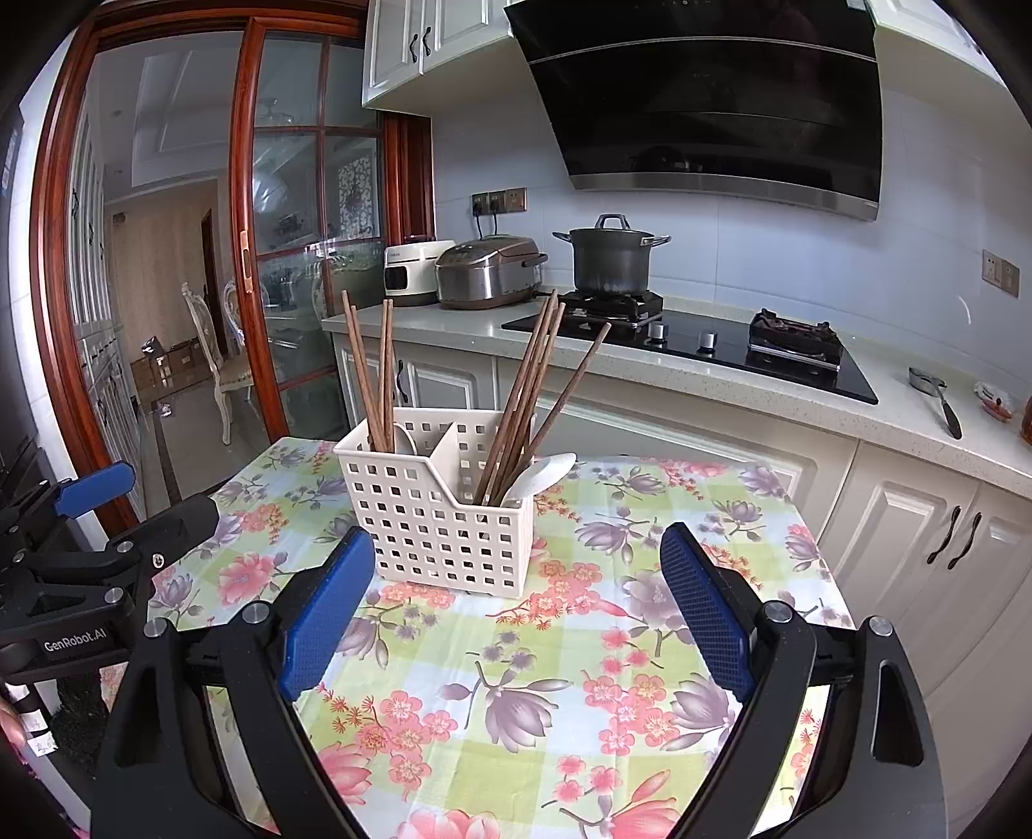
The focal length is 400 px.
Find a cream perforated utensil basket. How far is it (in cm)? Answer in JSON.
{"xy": [431, 537], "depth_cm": 31.1}
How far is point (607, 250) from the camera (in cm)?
83.1
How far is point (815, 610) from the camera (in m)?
0.275
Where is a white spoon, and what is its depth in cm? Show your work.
Position in the image: (542, 473)
Opposite edges: (503, 497), (574, 454)
Apparent span = √((574 - 503)² + (497 - 454)²) = 83 px
Actual span ≈ 6.4 cm
Distance = focal length · actual span / apparent span = 400 · 6.4 / 83 = 30.8 cm
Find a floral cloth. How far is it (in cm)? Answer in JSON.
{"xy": [571, 709], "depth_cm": 23.4}
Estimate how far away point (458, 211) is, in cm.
146.8
